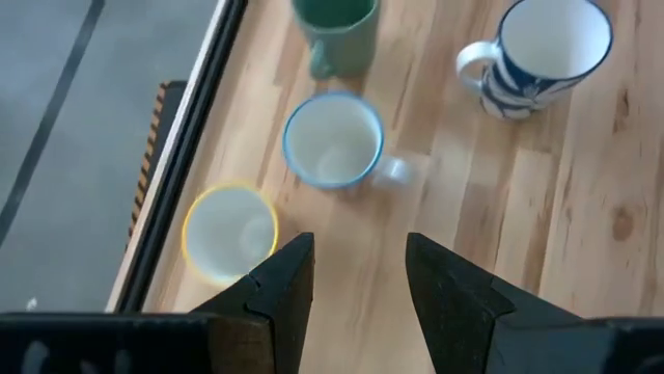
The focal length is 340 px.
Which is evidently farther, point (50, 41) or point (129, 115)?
point (50, 41)

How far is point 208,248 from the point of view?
0.28 meters

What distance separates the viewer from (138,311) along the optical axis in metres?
0.38

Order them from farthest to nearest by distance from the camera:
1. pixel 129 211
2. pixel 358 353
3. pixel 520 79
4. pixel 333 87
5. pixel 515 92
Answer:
pixel 129 211 > pixel 333 87 > pixel 358 353 > pixel 515 92 > pixel 520 79

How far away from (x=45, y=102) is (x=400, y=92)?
5.899 ft

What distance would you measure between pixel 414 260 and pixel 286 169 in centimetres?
30.9

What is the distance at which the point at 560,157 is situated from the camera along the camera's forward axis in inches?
13.88

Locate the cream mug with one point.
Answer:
[229,234]

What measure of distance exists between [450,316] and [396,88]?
35.3 centimetres

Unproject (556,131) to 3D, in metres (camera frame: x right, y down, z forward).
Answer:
(0.239, -0.063, 0.358)

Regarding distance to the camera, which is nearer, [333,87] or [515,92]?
[515,92]

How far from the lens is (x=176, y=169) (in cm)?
39.7

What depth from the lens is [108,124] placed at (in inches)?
56.30

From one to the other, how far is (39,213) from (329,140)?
1.66 m

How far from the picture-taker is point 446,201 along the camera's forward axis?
360 mm

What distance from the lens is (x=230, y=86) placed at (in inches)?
16.68

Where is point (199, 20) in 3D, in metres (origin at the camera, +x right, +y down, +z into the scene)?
(-0.591, -0.745, 1.462)

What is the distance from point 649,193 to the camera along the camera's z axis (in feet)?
1.09
